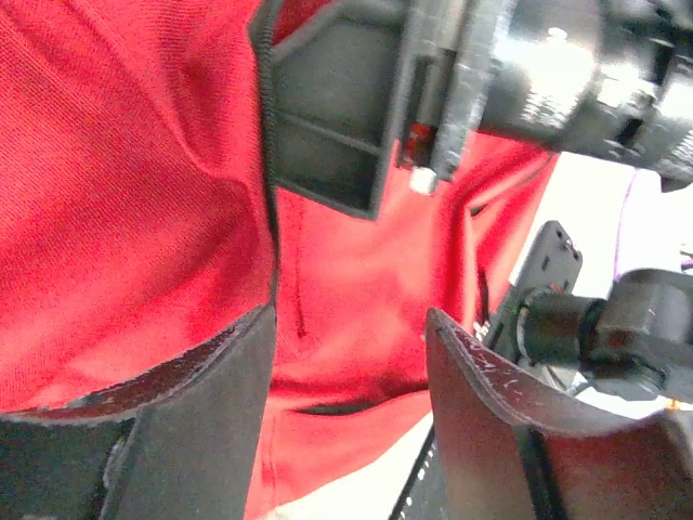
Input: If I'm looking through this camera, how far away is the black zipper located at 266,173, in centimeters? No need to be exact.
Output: 18 cm.
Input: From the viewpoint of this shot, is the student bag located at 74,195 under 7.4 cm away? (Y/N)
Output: N.
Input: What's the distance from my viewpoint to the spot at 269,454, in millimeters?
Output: 255 mm.
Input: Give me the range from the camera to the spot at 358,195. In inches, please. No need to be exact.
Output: 6 in.
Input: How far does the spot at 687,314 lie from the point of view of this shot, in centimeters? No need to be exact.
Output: 29 cm.
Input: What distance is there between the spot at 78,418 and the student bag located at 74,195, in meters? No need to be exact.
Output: 0.14 m.
